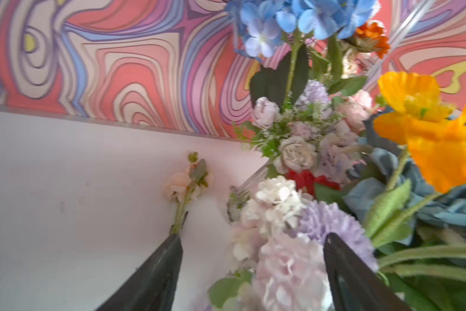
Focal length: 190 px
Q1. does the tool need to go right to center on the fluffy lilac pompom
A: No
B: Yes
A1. B

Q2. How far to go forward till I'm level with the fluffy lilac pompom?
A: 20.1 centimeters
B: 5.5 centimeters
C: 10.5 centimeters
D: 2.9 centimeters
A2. D

